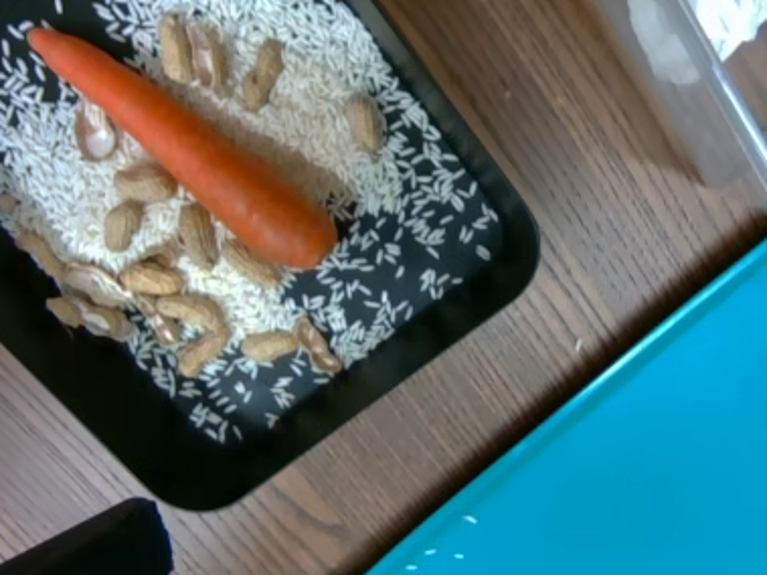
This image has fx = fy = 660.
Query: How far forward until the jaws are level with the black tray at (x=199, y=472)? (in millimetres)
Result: About 152 millimetres.
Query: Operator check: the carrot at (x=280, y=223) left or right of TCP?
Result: I'd say left.
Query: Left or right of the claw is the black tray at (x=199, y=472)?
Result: Left, that's it.
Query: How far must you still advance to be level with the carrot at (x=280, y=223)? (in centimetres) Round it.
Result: Still 17 centimetres.
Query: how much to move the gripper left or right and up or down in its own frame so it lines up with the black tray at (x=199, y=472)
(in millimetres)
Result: You'd move 122 millimetres left and 119 millimetres down.
